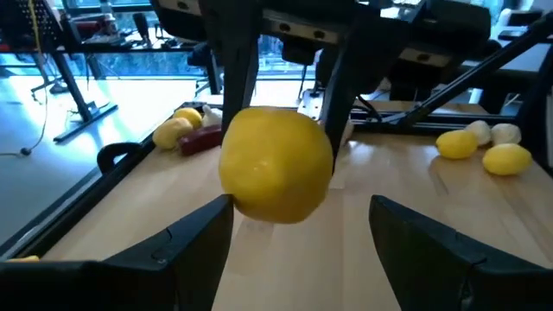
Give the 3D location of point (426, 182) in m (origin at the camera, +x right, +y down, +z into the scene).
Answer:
(0.236, 0.039, 0.445)

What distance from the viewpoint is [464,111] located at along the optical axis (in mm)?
632

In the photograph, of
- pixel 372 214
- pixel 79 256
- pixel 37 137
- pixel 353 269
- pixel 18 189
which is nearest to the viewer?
pixel 372 214

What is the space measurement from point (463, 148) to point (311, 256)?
1.100ft

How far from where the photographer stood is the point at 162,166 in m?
0.516

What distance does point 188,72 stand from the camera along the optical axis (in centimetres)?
341.7

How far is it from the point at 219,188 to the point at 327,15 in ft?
1.160

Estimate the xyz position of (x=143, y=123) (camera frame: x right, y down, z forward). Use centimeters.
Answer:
(-126.7, -31.9, 260.1)

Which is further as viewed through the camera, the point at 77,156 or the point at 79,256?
the point at 77,156

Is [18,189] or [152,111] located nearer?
[18,189]

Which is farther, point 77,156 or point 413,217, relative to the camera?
point 77,156

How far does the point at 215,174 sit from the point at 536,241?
18.14 inches

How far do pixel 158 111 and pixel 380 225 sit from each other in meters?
3.025

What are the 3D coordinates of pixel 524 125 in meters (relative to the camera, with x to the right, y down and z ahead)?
(0.451, -0.060, 0.509)

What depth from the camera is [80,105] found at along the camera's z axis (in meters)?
2.576

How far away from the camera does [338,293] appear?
0.302 m

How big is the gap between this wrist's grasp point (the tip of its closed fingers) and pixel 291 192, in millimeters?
10

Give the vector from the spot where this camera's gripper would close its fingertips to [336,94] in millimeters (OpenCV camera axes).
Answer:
(18, -50, 27)

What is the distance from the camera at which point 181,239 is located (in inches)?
2.69

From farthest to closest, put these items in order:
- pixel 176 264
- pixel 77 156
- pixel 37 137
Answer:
pixel 37 137, pixel 77 156, pixel 176 264

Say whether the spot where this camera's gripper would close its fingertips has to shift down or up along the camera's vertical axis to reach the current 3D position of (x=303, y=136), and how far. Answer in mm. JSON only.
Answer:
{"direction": "up", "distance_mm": 27}

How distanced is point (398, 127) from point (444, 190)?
17.9 cm

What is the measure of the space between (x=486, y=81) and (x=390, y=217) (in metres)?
0.801

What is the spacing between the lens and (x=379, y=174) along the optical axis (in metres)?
0.470

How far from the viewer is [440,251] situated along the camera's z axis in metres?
0.066

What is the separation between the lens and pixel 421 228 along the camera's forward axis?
75mm

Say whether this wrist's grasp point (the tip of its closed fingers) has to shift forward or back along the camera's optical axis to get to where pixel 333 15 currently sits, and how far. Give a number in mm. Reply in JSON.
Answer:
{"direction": "forward", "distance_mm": 39}
